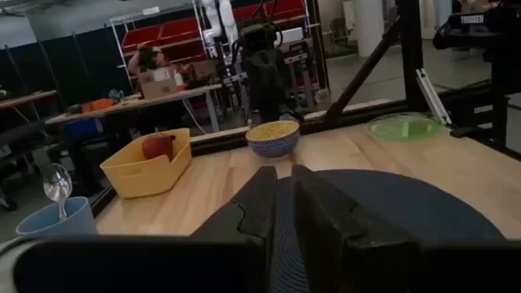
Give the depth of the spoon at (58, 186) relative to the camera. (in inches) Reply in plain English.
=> Judging by eye, the spoon at (58, 186) is 15.8 inches from the camera.
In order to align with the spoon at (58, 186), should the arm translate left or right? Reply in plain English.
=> Horizontally, the spoon at (58, 186) is offset from the gripper to the left.
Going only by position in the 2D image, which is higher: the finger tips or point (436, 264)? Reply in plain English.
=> The finger tips are higher in the 2D image.
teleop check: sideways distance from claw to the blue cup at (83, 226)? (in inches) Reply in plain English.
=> In the left-right direction, the blue cup at (83, 226) is displaced from the claw by 9.1 inches left.
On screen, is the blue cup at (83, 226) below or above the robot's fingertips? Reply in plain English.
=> The blue cup at (83, 226) appears below the robot's fingertips in the picture.
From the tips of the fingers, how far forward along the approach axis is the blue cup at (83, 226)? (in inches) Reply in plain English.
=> Measured along the approach axis, the fingertips are short of the blue cup at (83, 226) by 8.2 inches.
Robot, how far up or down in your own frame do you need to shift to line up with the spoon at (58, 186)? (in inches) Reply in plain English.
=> The TCP, moving up or down in the tool frame to center on the spoon at (58, 186), needs to go 6.1 inches down.
